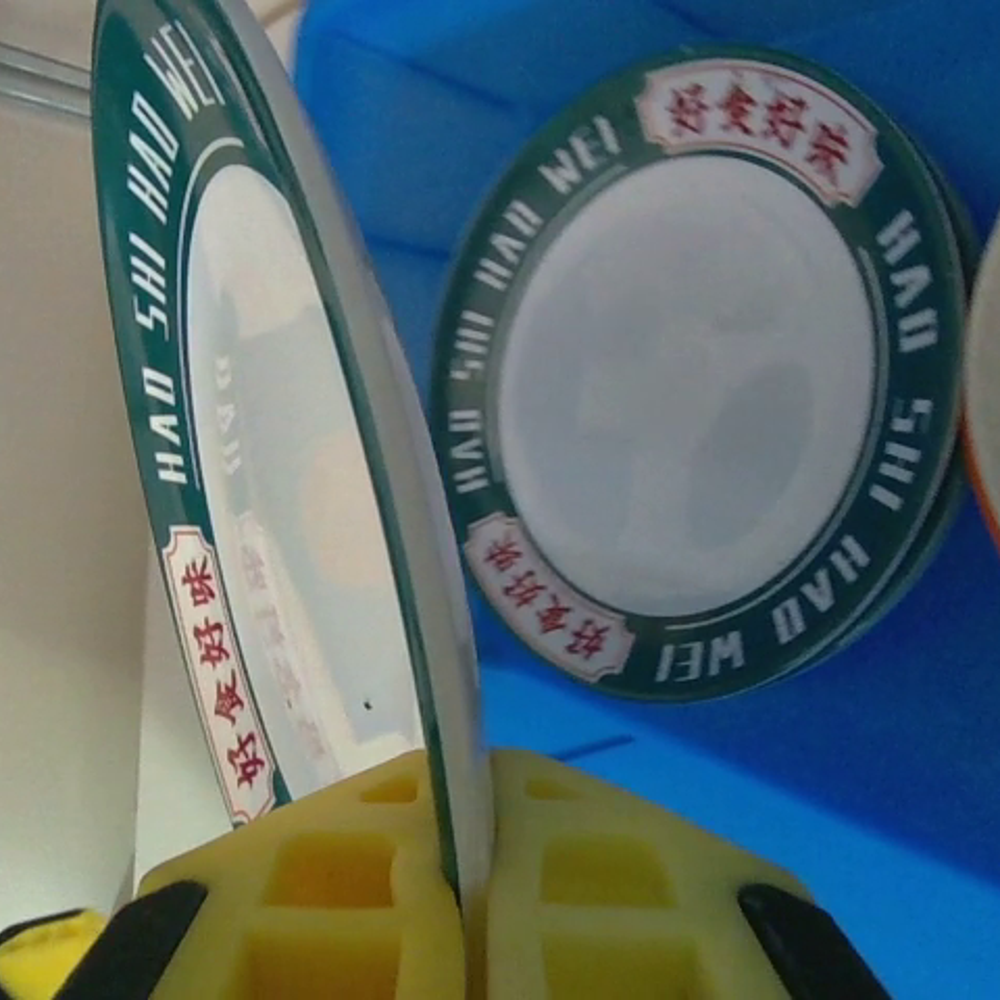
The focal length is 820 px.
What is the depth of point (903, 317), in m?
0.178
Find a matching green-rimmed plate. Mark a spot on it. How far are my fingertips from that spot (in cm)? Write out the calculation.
Where the fingertips would meet: pixel (472, 792), depth ~ 9.4 cm
Matching green-rimmed plate: pixel (698, 373), depth ~ 23.6 cm
Forward = object depth - fingertip depth = 23.6 - 9.4 = 14.2 cm
Right of the fingertips ~ 6.7 cm
Down from the fingertips ~ -7.0 cm
Total distance = sqrt(forward**2 + right**2 + down**2) = sqrt(14.2**2 + 6.7**2 + (-7.0)**2) = 17.2 cm
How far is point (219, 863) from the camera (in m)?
0.066
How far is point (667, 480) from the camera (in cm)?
24.1
